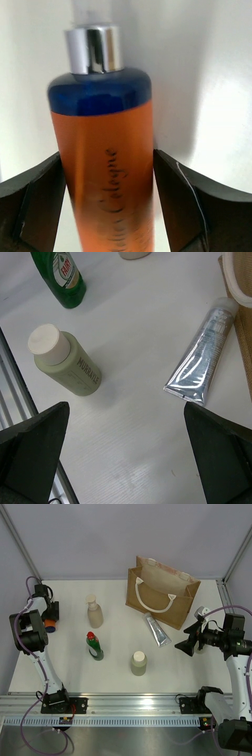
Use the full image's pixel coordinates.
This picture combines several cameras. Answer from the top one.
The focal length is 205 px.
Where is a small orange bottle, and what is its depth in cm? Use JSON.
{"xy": [103, 178], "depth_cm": 10.2}
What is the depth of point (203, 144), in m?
0.139
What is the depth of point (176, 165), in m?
0.108
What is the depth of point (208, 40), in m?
0.114
